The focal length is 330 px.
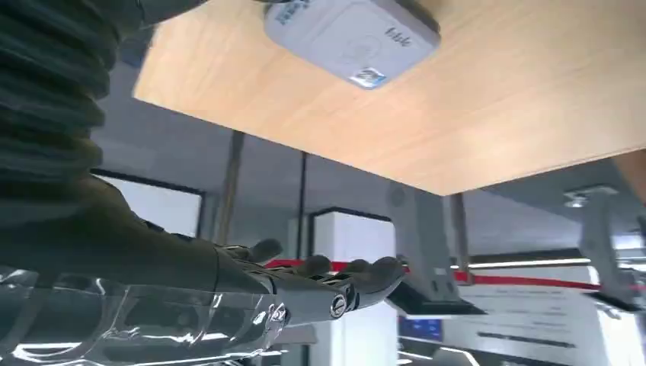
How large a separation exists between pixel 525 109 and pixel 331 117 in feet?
0.74

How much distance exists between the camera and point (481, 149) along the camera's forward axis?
1.591 feet

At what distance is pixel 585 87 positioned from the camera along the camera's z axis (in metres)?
0.34

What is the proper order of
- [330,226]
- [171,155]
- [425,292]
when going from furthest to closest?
[330,226] > [171,155] > [425,292]

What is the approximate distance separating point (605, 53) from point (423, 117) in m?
0.17

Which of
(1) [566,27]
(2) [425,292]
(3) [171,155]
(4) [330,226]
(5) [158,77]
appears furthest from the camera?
(4) [330,226]

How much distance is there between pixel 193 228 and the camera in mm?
2567

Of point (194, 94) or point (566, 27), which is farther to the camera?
point (194, 94)

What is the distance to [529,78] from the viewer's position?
0.33 m

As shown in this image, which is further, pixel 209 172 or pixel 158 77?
pixel 209 172

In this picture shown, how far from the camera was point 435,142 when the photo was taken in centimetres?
47.1

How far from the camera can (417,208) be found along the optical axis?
1.46 meters

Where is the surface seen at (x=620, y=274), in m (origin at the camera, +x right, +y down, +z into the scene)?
(2.358, 0.709, 2.592)

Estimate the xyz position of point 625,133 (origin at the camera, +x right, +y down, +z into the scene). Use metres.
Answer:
(0.396, -0.069, 0.429)

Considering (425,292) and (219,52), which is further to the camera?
(425,292)

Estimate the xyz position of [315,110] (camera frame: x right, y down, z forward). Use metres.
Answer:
(-0.010, -0.089, 0.394)

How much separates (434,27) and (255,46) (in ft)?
0.50

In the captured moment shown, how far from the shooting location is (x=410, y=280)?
1407 millimetres

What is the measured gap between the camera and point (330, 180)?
2562 millimetres

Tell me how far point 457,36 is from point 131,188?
2623 mm

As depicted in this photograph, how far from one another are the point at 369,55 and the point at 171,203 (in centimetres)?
256.7

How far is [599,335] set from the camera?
13.978 ft

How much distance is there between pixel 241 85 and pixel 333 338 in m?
3.14
